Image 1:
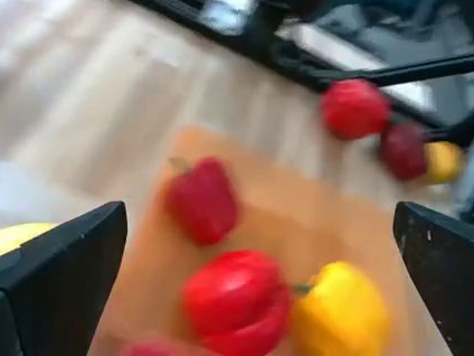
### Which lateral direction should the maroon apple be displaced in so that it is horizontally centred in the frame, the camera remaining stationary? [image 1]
Left

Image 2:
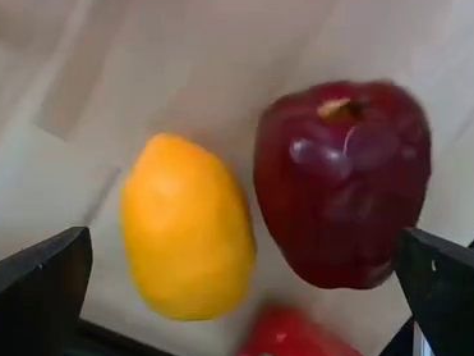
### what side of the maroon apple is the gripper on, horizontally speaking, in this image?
Left

